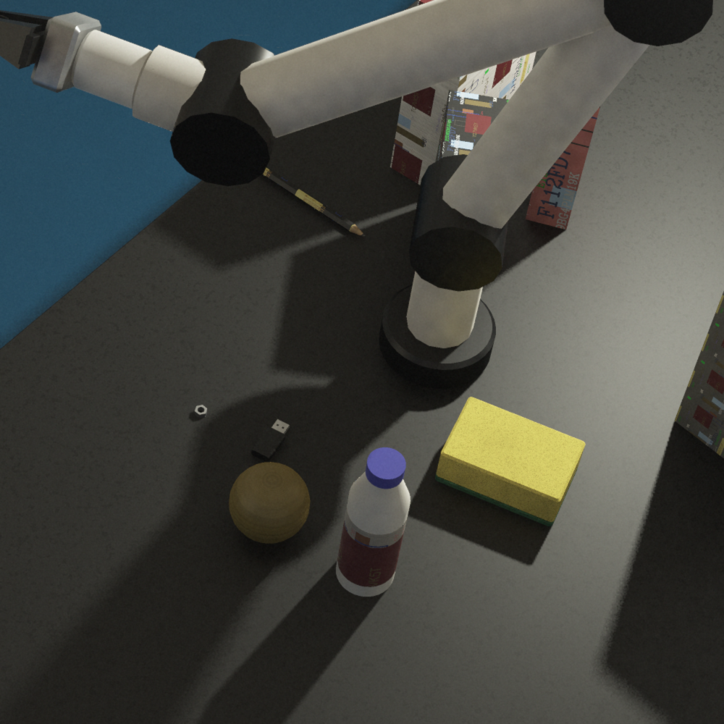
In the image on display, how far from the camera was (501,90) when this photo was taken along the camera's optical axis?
6.284 ft

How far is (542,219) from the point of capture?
1.907 metres

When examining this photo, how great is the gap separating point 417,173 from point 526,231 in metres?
0.120

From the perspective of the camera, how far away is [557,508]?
1672mm

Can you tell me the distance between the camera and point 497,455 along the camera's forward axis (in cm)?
168.4

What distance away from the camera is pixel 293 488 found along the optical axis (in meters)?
1.615

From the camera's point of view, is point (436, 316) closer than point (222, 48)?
No

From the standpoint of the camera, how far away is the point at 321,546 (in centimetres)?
165.6

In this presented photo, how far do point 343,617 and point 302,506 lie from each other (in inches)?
3.78

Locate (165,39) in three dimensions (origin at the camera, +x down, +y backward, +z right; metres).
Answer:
(-0.486, -2.996, -0.296)

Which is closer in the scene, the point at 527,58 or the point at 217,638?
the point at 217,638

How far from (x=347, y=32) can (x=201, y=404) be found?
0.387 meters

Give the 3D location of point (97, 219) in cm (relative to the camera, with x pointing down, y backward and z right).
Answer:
(-19.8, -275.7, -36.7)

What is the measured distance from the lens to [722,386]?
170.6 cm

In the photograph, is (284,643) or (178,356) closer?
(284,643)

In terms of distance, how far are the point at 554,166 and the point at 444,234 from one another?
0.864 feet

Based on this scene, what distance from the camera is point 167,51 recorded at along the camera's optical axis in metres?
1.551
